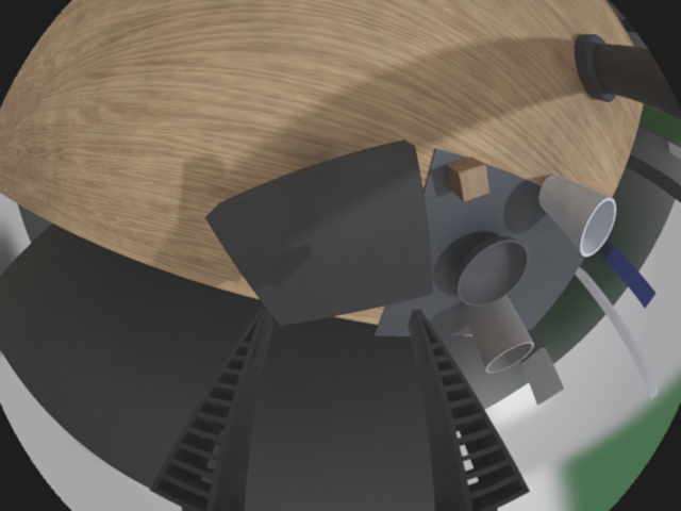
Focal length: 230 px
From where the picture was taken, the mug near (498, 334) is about 23 cm away.
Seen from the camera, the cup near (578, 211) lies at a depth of 13 cm.
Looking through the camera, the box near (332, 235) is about 20 cm away.
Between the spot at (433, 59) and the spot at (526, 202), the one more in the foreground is the spot at (433, 59).
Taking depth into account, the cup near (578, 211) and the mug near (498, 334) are 17 cm apart.
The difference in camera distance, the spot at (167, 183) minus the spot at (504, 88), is 6 cm.
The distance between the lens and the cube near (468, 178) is 17 cm.
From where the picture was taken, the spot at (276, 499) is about 28 cm away.
